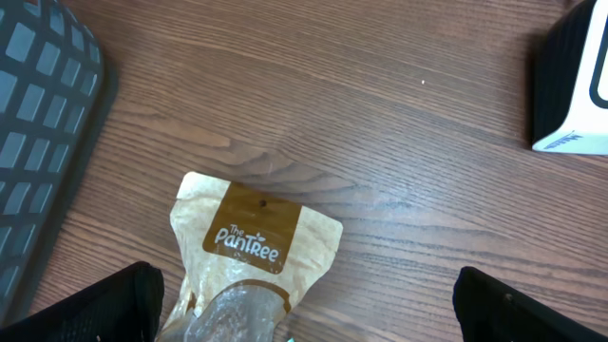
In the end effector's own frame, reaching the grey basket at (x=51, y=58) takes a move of 18.5 cm to the left, 4.8 cm up and 16.6 cm forward.
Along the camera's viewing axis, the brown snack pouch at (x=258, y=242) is 25.2 cm out.
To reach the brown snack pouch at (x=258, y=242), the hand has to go left.
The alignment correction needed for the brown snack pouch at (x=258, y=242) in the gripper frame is 3.7 cm to the left and 9.1 cm down.
